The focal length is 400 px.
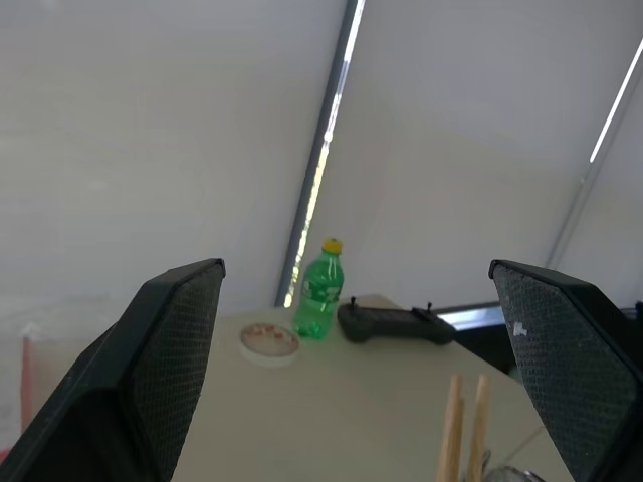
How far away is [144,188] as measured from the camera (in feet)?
2.259

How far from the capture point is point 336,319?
72.0cm

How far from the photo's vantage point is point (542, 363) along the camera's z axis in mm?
80

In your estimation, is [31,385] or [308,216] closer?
[31,385]

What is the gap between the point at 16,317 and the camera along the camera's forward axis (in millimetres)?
457

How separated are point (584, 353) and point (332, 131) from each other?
0.860 meters

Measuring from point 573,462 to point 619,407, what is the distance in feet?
0.057

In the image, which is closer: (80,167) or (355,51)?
(80,167)

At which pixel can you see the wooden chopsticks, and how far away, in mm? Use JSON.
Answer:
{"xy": [453, 430], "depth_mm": 181}

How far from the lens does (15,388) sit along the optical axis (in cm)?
36.6

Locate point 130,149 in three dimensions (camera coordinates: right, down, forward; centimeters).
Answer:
(-31.2, -15.6, 64.8)

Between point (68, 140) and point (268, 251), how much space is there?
0.459 m

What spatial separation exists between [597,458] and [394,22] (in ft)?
3.131

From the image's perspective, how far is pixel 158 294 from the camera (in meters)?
0.074

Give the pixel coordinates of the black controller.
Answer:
(394, 322)

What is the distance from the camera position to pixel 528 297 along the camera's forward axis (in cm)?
8.6

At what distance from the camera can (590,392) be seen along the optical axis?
2.61 inches

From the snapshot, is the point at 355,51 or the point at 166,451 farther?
the point at 355,51

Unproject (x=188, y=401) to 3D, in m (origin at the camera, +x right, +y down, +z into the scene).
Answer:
(-0.026, 0.031, 0.079)
